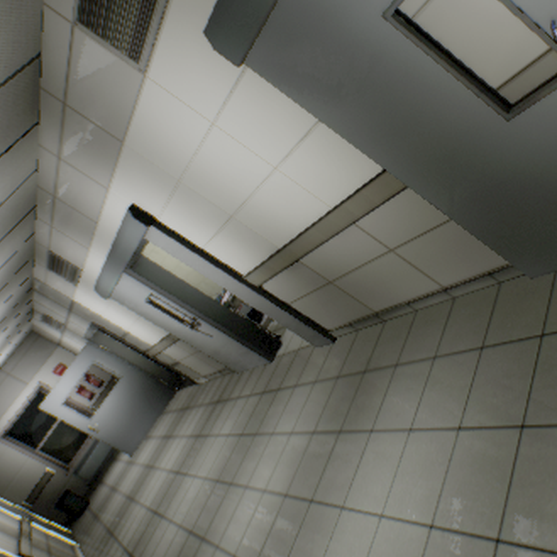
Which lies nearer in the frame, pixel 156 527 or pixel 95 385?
pixel 156 527

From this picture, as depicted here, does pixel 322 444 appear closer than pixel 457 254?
No

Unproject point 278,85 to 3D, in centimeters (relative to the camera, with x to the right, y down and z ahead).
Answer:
(0, -103, 280)

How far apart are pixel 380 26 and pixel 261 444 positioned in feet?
15.4

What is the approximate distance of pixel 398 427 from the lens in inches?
146

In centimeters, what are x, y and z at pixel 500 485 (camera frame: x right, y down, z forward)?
(105, 95, 261)

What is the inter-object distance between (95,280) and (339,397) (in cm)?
459

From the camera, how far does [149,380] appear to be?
12314 millimetres

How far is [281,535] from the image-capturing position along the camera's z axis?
174 inches

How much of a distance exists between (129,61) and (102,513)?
10.2 meters

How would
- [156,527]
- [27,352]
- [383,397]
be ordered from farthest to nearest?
[27,352], [156,527], [383,397]

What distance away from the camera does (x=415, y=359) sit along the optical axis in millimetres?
3975

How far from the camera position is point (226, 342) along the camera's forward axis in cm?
754

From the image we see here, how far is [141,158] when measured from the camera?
4446 mm

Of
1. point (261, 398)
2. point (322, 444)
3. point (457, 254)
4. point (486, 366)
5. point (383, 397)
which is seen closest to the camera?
point (486, 366)

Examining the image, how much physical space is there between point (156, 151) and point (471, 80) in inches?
107

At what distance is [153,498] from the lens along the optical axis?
8.80 metres

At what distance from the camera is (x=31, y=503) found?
1407cm

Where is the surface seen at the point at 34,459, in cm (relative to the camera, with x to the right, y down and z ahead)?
(-520, 381, 1429)

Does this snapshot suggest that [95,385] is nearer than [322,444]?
No

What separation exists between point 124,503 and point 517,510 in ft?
29.8

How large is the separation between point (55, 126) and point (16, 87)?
0.84 meters

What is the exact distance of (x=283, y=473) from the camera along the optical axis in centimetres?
504
